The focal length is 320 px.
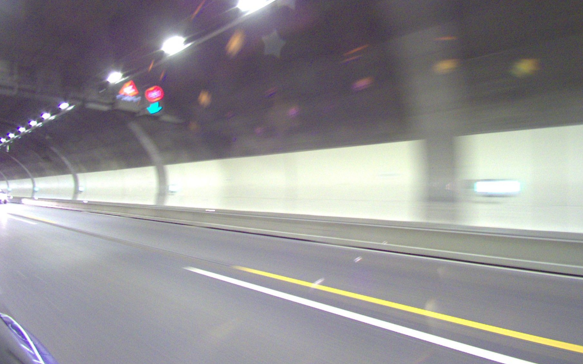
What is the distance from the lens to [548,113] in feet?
30.9

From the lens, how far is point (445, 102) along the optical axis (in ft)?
35.5

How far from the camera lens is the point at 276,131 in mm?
15743

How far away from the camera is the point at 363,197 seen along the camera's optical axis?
13.4 m

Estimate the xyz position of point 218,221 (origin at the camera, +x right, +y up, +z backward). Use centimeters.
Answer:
(-251, -132, -1092)

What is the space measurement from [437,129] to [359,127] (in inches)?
116

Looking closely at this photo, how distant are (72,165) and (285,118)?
3212 centimetres

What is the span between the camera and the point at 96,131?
26.2 meters

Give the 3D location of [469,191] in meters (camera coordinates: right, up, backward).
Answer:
(6.01, -0.32, -10.97)

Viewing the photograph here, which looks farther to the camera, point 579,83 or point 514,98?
point 514,98

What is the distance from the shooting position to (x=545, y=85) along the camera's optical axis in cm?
915

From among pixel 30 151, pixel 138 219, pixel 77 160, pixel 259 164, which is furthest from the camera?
pixel 30 151

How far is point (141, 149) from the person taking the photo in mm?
24497

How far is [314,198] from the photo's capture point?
1502 cm

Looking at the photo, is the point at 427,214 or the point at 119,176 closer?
the point at 427,214

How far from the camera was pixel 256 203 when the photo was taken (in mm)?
17410

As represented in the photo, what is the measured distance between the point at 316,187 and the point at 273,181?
2758mm

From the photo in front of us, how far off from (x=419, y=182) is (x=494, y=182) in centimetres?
237

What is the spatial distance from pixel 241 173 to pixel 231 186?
1196 mm

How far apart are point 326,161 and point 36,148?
131 feet

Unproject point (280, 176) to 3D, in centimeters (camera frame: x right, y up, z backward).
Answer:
(-58, 26, -1652)

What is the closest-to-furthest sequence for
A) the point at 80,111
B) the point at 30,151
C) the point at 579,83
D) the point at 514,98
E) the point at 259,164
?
the point at 579,83 < the point at 514,98 < the point at 259,164 < the point at 80,111 < the point at 30,151

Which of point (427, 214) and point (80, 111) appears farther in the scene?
point (80, 111)
